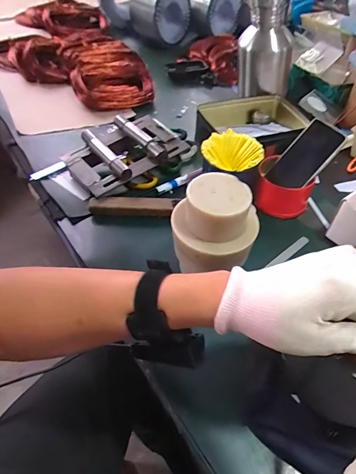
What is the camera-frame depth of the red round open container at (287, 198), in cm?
61.0
